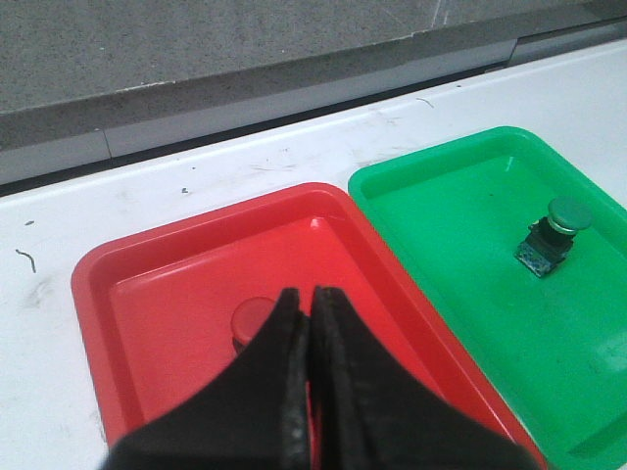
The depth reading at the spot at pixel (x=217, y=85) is 502 mm.
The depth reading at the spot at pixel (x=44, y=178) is 509 mm.
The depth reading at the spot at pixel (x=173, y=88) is 482 mm.
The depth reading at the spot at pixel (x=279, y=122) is 601 mm.
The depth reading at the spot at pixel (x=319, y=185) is 489 mm.
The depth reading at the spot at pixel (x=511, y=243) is 496 mm.
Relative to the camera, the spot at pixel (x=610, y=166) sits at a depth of 597 mm.
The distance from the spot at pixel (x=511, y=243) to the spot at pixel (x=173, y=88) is 377 mm.
